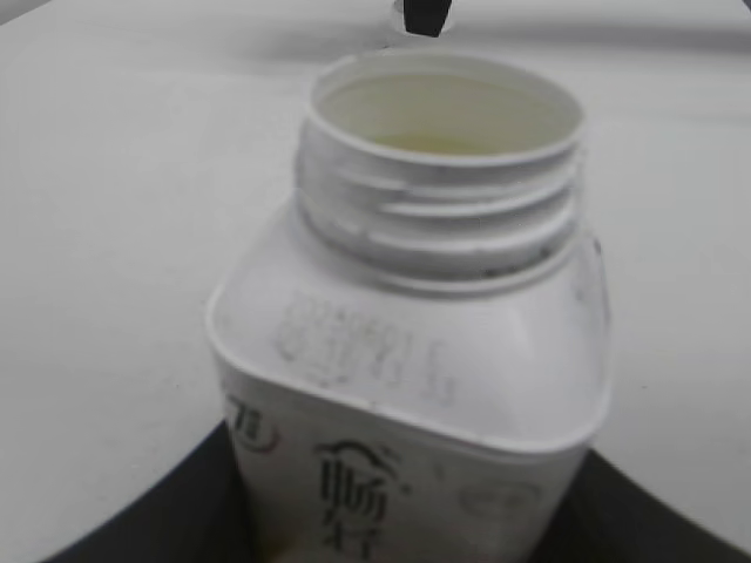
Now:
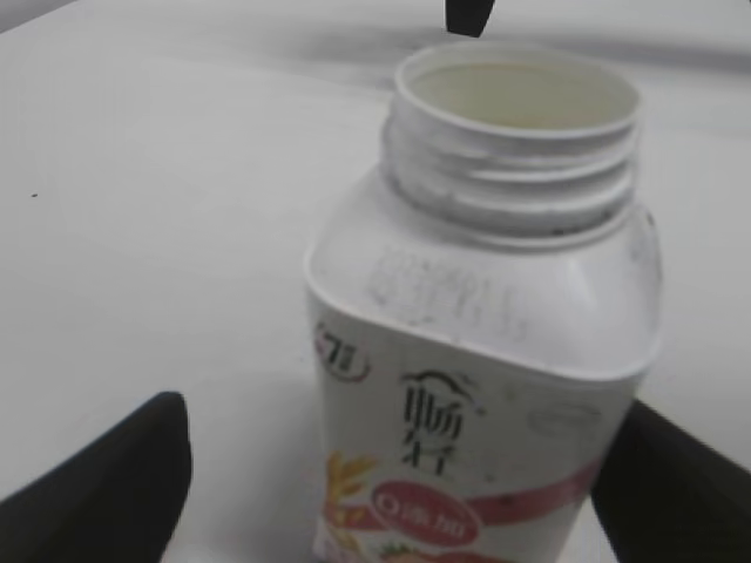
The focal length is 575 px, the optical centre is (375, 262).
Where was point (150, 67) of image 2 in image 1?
[100, 76]
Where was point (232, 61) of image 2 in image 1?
[187, 65]
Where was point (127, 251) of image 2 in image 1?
[70, 278]
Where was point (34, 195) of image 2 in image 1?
out of view
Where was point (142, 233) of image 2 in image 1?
[87, 257]
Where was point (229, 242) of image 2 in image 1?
[181, 260]
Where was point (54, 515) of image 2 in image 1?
on the gripper
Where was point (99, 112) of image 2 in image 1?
[44, 127]
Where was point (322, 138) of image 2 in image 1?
[280, 142]
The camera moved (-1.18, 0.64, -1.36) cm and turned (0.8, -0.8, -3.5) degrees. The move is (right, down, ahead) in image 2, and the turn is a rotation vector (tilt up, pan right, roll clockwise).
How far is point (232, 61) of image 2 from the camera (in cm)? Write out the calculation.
In image 1: (187, 65)
Lens distortion: small
Without the rotation = (187, 65) rotated by (-0.8, 0.8, 3.5) degrees = (209, 64)
Parallax in x = 209 − 232 = -23 px
Pixels from centre = 209 − 375 = -166 px
Depth = (focal length × move right − pixels from centre × move ahead) / parallax = (575 × (-1.18) − (-166) × (-1.36)) / (-23) = (-678.5 − 225.76) / (-23) = -904.26 / (-23) = 39.3 cm
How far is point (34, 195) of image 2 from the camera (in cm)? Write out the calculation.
In image 1: out of view, so can't triangulate
Depth by eye ≈ 26.8 cm
